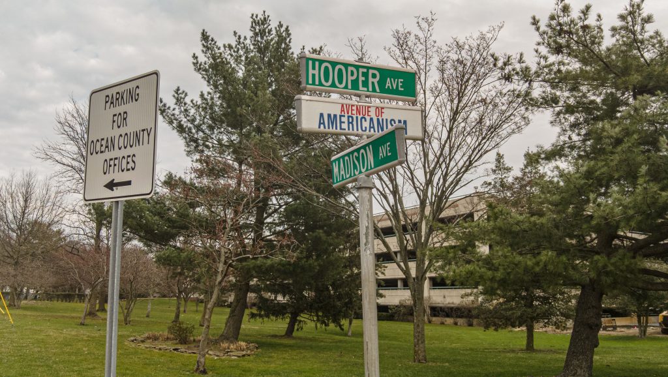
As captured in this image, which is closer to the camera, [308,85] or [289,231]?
[308,85]

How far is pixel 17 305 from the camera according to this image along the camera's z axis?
138ft

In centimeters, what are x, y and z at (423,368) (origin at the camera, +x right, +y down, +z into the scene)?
(273, 546, 1620)

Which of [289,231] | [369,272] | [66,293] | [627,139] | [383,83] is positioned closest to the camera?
[369,272]

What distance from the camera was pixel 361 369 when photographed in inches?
627

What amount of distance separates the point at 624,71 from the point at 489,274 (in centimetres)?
565

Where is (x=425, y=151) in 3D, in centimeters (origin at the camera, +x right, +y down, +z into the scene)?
(292, -118, 1714)

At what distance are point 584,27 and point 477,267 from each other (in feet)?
19.2

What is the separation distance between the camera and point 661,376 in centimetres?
1465

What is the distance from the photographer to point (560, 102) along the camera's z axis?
43.4 ft

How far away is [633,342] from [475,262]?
25.1m

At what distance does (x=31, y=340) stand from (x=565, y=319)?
2106 centimetres

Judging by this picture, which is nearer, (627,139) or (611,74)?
(627,139)

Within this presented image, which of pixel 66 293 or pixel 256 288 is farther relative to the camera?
pixel 66 293

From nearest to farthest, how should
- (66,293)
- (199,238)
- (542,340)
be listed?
(199,238), (542,340), (66,293)

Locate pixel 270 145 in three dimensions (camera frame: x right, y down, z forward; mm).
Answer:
(-2150, -1445, 18031)

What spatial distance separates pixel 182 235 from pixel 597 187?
1473 centimetres

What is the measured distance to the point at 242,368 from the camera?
15477 millimetres

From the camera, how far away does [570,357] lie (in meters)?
13.2

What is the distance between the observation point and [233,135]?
2202 centimetres

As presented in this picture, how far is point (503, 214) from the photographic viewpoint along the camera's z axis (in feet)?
36.2

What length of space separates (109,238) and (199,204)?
45.3ft

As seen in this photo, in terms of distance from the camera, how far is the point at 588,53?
12383 mm
